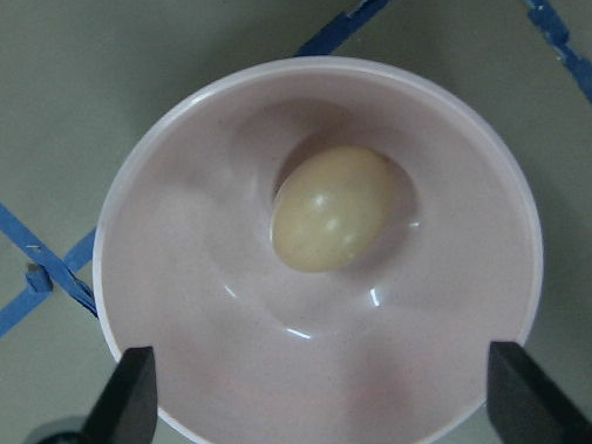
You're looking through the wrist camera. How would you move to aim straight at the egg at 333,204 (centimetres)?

Right: 1.0 cm and up: 3.7 cm.

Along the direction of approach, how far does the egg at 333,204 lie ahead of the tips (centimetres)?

5.3 cm.

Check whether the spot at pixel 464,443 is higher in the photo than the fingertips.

No.

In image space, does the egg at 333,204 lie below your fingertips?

No.

